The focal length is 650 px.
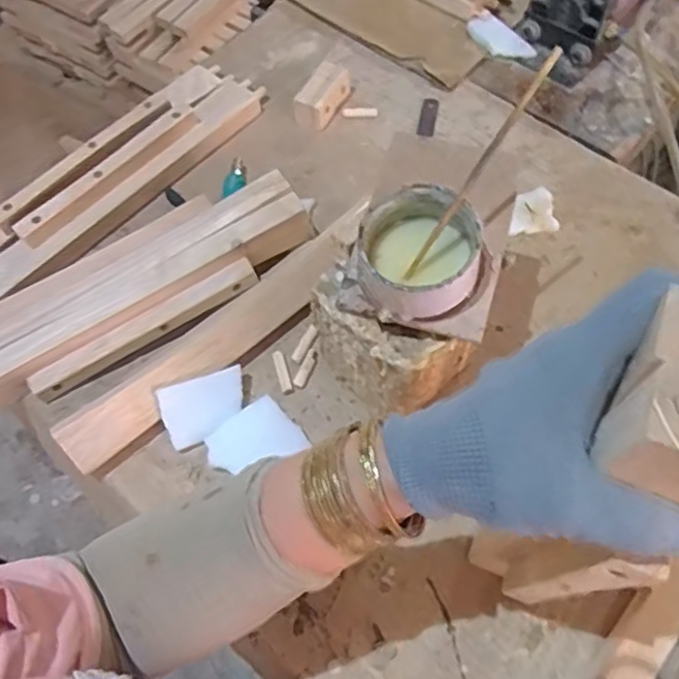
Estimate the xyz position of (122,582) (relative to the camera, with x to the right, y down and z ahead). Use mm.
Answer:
(-110, 123, 330)

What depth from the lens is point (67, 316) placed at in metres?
0.60

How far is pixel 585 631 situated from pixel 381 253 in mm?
331

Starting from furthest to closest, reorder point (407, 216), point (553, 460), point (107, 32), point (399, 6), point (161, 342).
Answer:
1. point (107, 32)
2. point (399, 6)
3. point (161, 342)
4. point (407, 216)
5. point (553, 460)

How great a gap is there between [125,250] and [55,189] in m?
0.11

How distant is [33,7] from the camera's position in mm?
1813

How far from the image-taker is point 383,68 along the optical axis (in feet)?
2.69

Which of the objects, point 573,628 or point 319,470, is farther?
point 573,628

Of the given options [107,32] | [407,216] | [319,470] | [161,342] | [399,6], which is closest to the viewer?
[319,470]

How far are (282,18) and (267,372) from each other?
0.52 meters

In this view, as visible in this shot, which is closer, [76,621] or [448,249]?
[76,621]

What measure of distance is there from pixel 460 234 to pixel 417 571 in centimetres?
27.4

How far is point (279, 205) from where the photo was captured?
63.6 cm

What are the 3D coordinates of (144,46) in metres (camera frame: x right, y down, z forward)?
(-0.509, -0.766, 1.706)

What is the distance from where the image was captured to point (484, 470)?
0.24m

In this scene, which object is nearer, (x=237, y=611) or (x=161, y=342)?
(x=237, y=611)

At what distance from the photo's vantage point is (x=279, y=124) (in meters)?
0.77

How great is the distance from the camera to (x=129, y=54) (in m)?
1.71

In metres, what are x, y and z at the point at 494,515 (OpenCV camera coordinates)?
(0.056, 0.064, 0.236)

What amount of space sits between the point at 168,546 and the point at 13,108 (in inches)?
70.85

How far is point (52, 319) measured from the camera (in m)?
0.60

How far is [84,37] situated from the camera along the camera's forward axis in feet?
5.87

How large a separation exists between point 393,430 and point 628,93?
28.10 inches
